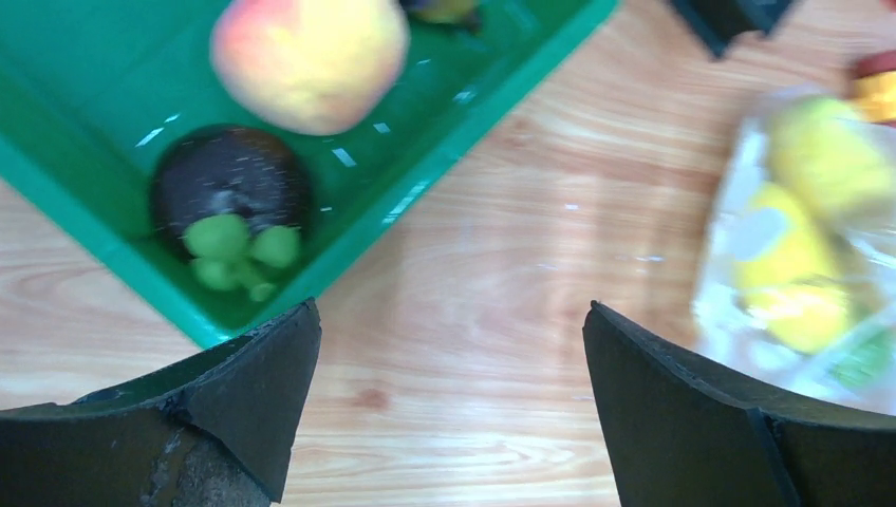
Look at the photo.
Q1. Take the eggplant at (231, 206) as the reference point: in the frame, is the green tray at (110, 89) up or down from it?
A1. up

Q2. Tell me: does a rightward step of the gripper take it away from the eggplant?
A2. yes

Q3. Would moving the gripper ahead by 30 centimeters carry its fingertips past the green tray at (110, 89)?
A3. yes

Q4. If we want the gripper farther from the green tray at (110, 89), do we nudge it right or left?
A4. right

